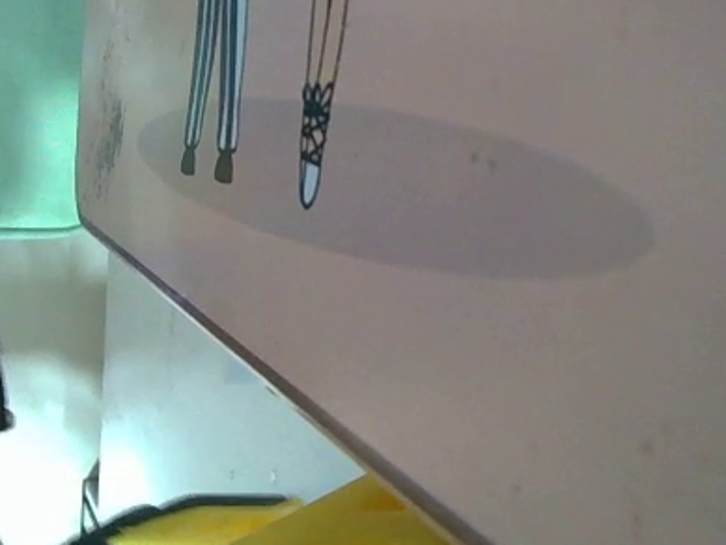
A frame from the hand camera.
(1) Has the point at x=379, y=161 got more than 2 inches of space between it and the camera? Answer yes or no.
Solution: Yes
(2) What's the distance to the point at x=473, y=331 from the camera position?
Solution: 2.3 inches
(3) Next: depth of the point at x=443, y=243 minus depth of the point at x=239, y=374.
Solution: -11.0 inches
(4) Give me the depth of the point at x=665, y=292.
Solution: 1.7 inches
